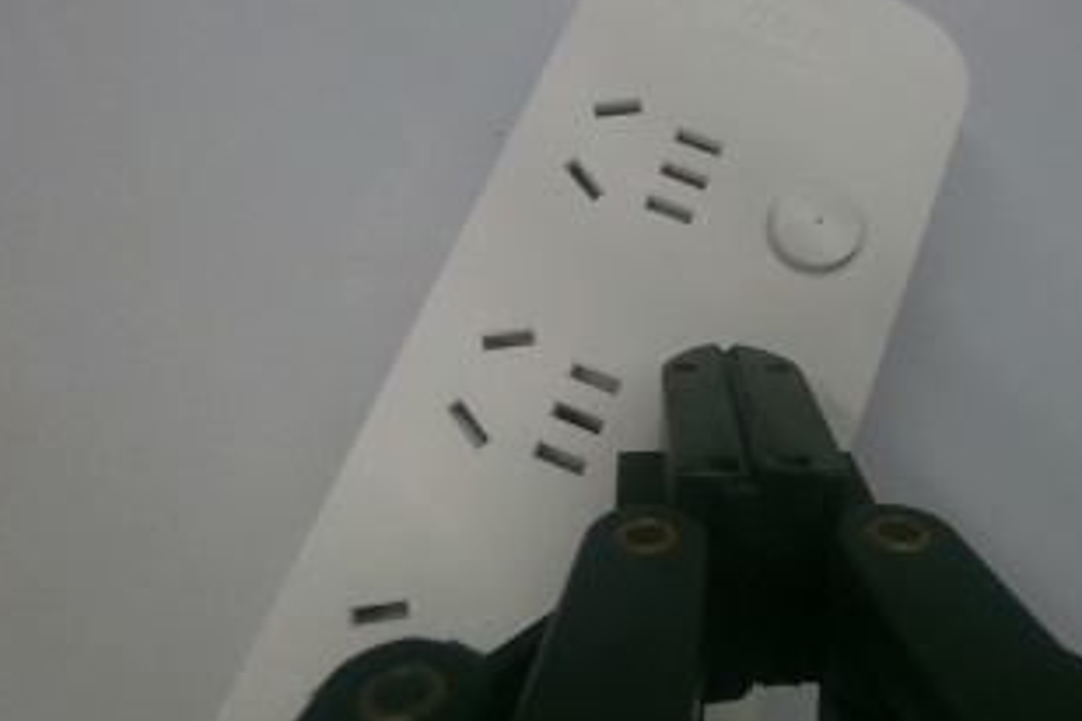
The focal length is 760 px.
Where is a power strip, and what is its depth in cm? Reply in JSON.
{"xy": [705, 201], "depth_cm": 11.9}
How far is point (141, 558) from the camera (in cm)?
13.3
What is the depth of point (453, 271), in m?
0.12
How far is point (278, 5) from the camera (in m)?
0.16
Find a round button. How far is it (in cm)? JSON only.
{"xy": [817, 229], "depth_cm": 11.7}
